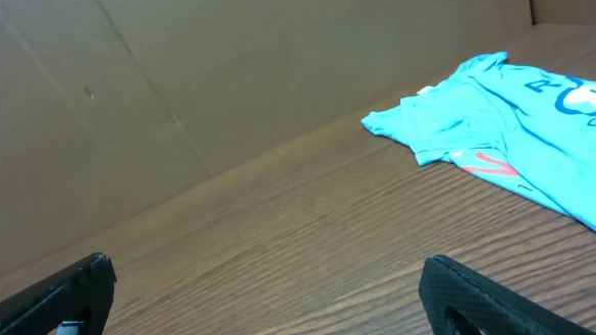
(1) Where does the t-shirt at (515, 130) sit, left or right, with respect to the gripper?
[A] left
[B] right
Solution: B
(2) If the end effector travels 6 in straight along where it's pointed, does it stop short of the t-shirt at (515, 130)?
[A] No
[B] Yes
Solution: B
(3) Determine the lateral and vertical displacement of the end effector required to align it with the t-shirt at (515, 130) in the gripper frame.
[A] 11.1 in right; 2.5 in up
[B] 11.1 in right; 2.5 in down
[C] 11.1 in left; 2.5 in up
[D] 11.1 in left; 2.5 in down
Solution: B
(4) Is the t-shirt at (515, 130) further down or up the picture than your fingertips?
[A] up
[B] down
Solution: A
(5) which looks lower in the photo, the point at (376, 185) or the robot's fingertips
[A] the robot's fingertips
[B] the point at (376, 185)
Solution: A
